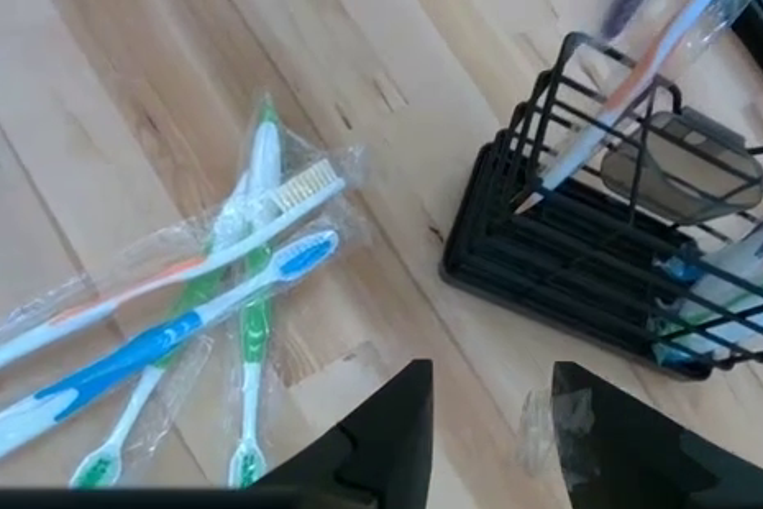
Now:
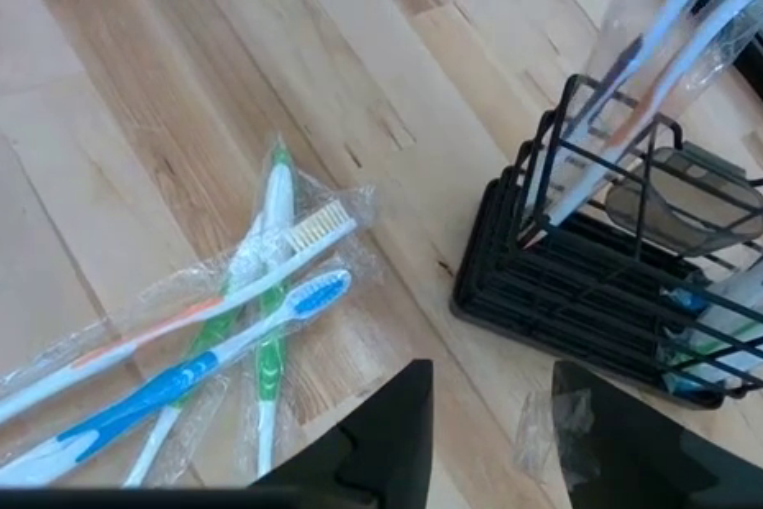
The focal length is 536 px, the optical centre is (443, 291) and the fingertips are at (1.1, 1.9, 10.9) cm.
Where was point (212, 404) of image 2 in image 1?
[196, 365]
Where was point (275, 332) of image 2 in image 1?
[261, 293]
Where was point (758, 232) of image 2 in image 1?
[754, 202]
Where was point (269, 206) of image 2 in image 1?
[256, 164]
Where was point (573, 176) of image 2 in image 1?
[568, 140]
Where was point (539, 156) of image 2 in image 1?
[533, 119]
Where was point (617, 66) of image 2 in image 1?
[617, 23]
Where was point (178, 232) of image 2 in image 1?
[160, 189]
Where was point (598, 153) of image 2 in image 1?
[594, 116]
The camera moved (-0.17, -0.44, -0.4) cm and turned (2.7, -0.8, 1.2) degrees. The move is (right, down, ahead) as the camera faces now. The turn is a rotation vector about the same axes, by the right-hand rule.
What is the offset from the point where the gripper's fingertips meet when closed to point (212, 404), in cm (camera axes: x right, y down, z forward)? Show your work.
Same point in image 1: (196, 365)
Lens distortion: small
Without the rotation = (196, 365) rotated by (-2.7, 0.8, -1.2) degrees = (205, 395)
Parallax in y = 395 - 404 = -9 px, too small to triangulate
Depth by eye ≈ 22.6 cm
Right of the camera = (x - centre x) · depth / focal length = (212 - 443) · 22.6 / 536 = -9.7 cm
Down from the camera = (y - centre y) · depth / focal length = (404 - 291) · 22.6 / 536 = 4.8 cm
From the fingertips = (right, down, depth) - fingertips = (-9.7, 4.8, 22.6) - (1.1, 1.9, 10.9) = (-10.8, 2.9, 11.7) cm
Is that point where the fingertips would close? no
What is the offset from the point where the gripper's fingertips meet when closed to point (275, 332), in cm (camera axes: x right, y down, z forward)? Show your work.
Same point in image 1: (261, 293)
Lens distortion: small
Without the rotation = (261, 293) rotated by (-2.7, 0.8, -1.2) degrees = (269, 322)
Parallax in y = 322 - 332 = -10 px
Pixels from centre = 322 - 291 = 31 px
Depth = (focal length · move down - pixels from centre · move ahead) / parallax = (536 · (-0.44) - 31 · (-0.4)) / (-10) = (-235.84 - (-12.4)) / (-10) = -223.44 / (-10) = 22.3 cm
Right of the camera = (x - centre x) · depth / focal length = (275 - 443) · 22.3 / 536 = -7.0 cm
Down from the camera = (y - centre y) · depth / focal length = (332 - 291) · 22.3 / 536 = 1.7 cm
From the fingertips = (right, down, depth) - fingertips = (-7.0, 1.7, 22.3) - (1.1, 1.9, 10.9) = (-8.1, -0.2, 11.4) cm
Is that point where the fingertips would close? no
